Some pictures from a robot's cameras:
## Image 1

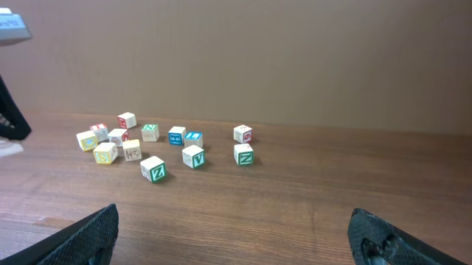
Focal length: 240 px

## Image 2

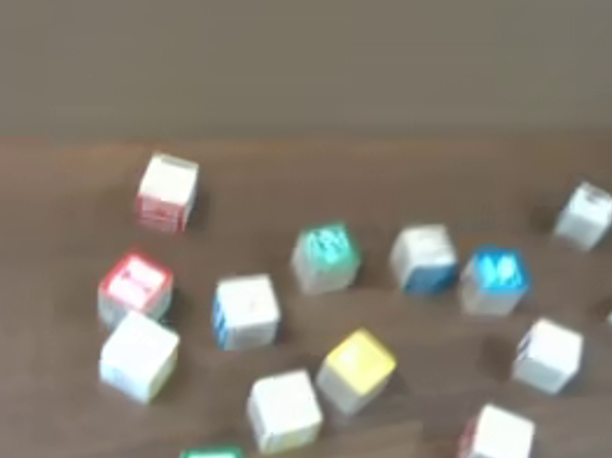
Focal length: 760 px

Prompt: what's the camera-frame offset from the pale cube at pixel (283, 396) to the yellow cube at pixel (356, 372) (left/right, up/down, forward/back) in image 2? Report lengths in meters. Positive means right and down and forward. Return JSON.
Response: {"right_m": 0.038, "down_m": -0.010, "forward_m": 0.018}

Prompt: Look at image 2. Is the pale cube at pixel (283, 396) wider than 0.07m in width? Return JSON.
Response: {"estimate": false}

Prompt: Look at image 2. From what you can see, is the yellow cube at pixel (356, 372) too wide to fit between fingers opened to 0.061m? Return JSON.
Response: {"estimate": false}

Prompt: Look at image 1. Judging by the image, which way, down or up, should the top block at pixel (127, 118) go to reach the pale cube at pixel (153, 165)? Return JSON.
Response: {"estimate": "down"}

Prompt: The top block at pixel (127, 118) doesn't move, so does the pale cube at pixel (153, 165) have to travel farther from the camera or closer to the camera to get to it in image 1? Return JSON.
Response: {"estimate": "farther"}

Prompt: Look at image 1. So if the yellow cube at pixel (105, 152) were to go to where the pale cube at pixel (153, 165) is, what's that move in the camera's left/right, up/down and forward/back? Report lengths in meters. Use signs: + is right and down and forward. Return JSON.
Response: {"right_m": 0.105, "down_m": 0.019, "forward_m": -0.045}

